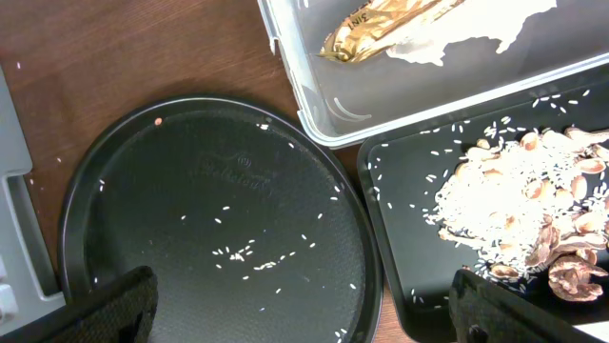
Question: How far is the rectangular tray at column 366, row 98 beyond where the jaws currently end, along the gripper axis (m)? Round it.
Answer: approx. 0.22 meters

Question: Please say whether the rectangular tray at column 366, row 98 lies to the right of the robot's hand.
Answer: yes

